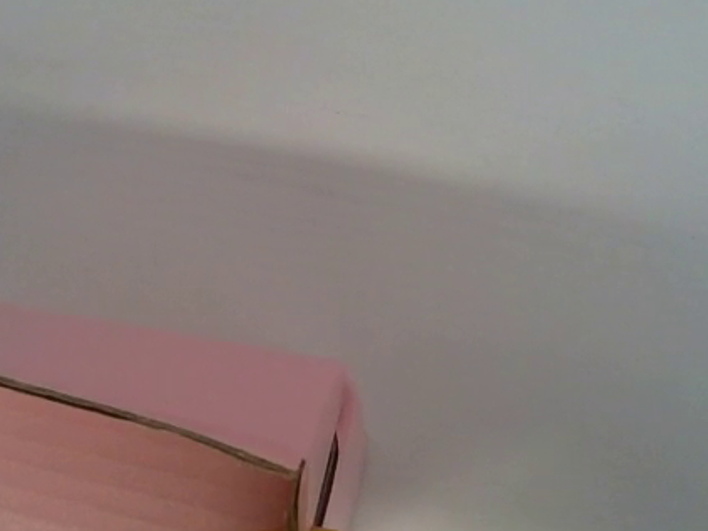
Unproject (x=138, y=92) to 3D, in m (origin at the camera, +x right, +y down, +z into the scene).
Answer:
(-0.076, -0.061, 0.228)

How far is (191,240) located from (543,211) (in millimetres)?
112

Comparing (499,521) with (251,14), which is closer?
(499,521)

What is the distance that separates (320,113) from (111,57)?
0.080m

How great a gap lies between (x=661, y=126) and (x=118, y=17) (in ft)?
0.621

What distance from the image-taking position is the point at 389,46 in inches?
9.04

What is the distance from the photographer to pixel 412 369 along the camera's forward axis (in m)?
0.198

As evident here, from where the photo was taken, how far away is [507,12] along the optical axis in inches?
9.11

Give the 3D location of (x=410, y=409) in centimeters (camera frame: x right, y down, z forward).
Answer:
(1.7, 4.3, 19.4)

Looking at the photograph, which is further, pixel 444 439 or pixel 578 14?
pixel 578 14

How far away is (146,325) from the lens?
0.670ft

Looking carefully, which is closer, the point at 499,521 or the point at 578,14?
the point at 499,521

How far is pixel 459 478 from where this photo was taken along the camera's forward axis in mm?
188

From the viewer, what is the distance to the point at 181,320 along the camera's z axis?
8.04 inches

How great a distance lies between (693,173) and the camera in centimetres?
21.3

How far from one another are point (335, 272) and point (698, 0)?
5.84 inches

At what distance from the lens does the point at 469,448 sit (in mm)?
191
